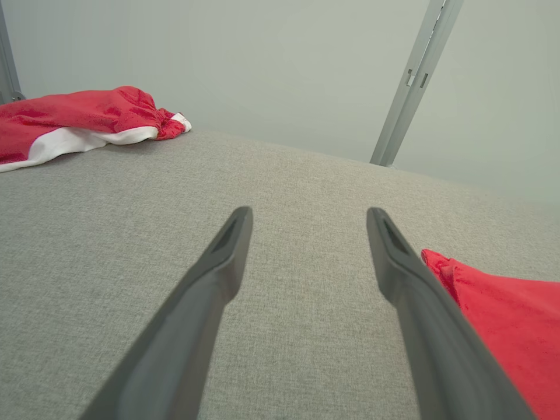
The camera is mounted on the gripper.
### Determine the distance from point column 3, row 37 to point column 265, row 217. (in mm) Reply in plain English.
distance from point column 3, row 37 to point column 265, row 217 is roughly 809 millimetres

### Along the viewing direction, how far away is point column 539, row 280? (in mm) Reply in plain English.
From where the picture was taken, point column 539, row 280 is about 279 millimetres away.

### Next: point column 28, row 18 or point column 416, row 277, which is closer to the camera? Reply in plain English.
Between point column 28, row 18 and point column 416, row 277, the lens is nearest to point column 416, row 277.

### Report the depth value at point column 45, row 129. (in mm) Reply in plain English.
From where the picture was taken, point column 45, row 129 is about 310 millimetres away.

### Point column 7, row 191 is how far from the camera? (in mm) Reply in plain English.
Relative to the camera, point column 7, row 191 sits at a depth of 260 millimetres.

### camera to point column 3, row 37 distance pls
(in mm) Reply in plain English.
Looking through the camera, point column 3, row 37 is about 631 millimetres away.

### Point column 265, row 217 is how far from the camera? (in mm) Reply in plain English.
From where the picture was taken, point column 265, row 217 is about 285 millimetres away.

